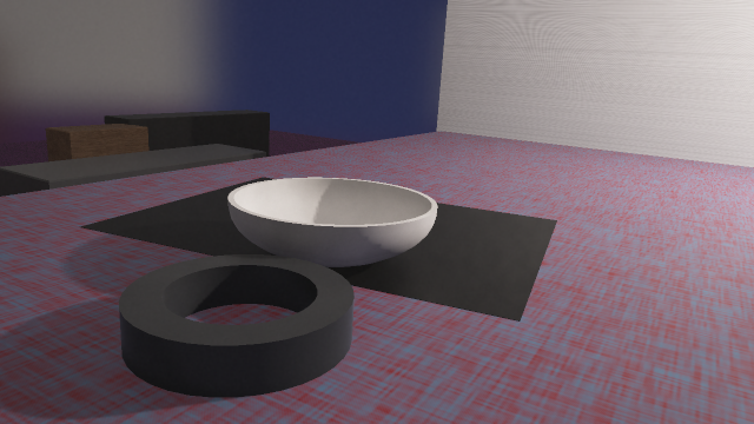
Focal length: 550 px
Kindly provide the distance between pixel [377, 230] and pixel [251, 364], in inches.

5.3 inches

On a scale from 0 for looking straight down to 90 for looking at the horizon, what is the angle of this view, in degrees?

76°

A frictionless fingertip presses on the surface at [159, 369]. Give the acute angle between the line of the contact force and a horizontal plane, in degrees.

0°

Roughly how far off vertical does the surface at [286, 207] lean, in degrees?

43°

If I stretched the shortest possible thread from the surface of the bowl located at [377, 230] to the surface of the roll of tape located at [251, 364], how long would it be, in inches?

0.5 inches

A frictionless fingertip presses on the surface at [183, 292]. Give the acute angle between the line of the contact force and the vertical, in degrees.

90°

